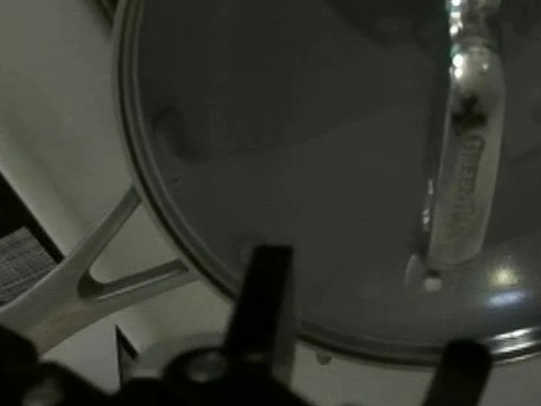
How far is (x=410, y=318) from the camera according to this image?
1.045 feet

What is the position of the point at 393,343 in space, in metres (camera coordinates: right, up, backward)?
(0.044, -0.050, -0.321)

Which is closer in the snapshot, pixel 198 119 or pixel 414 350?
pixel 198 119

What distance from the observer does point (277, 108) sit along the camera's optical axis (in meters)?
0.296

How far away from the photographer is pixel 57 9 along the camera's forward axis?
35.5 cm

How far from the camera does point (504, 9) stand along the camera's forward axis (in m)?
0.274

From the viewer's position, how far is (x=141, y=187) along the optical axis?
0.300 m

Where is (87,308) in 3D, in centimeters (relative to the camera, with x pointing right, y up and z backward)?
(-5.7, -3.4, -29.6)

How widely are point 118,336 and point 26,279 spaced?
0.203 meters

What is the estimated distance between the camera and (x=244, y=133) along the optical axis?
0.299 meters

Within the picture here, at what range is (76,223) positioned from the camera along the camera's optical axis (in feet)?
1.288

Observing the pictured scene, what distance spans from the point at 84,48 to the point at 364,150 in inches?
5.01

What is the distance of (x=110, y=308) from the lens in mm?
307

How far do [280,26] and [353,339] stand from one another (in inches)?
4.45

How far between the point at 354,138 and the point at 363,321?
0.219 ft

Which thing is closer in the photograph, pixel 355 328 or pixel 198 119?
pixel 198 119

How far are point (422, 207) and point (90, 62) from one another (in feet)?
0.482

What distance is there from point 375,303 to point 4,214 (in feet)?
1.145

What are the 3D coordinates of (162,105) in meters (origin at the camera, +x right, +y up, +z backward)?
(-0.033, 0.031, -0.292)

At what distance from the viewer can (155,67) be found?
287 mm
